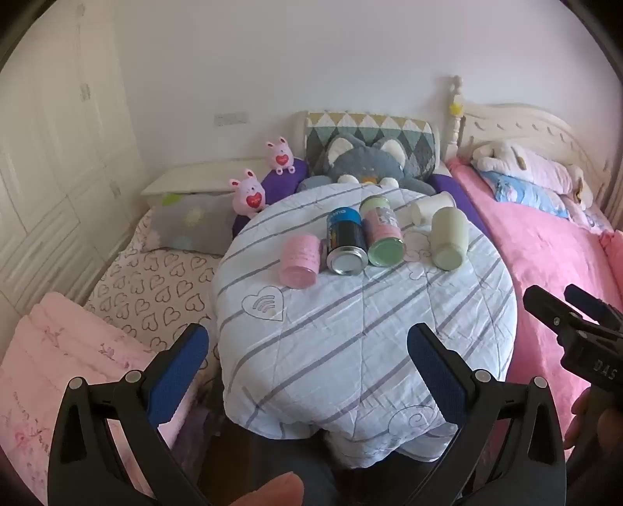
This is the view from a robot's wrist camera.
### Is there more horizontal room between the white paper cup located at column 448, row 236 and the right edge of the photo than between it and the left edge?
No.

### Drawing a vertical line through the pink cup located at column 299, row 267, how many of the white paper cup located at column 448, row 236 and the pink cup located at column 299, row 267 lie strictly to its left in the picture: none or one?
None.

